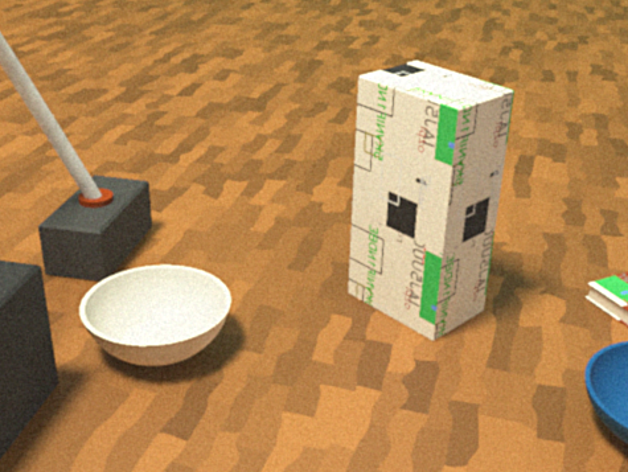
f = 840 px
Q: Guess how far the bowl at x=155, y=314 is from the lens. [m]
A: 0.614
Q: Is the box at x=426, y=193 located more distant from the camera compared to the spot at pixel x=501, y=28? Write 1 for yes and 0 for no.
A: 0
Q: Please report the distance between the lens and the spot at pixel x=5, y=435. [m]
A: 0.490
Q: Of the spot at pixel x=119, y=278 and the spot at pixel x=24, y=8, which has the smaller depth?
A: spot at pixel x=119, y=278
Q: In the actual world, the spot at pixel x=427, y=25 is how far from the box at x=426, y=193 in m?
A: 0.924
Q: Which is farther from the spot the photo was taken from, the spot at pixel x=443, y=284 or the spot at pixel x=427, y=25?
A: spot at pixel x=427, y=25
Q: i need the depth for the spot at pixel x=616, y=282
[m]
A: 0.654
